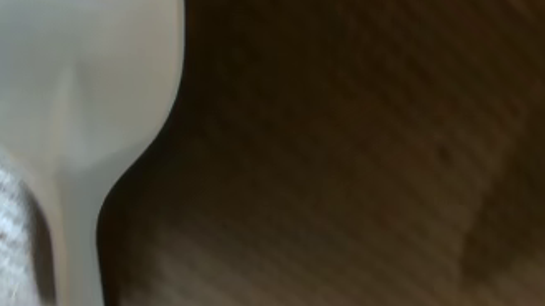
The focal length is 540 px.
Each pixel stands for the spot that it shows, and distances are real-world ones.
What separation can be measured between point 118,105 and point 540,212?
80mm

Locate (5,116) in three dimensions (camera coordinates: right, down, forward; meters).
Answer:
(-0.045, -0.006, 0.087)

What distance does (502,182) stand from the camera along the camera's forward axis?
0.101 m

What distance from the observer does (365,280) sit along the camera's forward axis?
0.351 feet

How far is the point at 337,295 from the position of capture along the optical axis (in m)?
0.108

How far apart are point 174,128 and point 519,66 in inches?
2.29

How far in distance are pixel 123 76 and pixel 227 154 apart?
0.87 inches

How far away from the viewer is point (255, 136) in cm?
9.3

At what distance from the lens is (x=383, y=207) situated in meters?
0.101

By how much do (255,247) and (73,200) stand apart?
35mm

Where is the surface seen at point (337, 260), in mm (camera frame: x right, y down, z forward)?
(12, 21, 105)

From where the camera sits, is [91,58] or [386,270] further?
[386,270]

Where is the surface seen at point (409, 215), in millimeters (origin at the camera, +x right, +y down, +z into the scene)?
(25, 12, 102)

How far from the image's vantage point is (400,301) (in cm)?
11.0

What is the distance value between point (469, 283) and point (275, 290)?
3.9cm

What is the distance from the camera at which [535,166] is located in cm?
10.1

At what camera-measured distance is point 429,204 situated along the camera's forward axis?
10.2 centimetres

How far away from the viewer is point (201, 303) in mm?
106
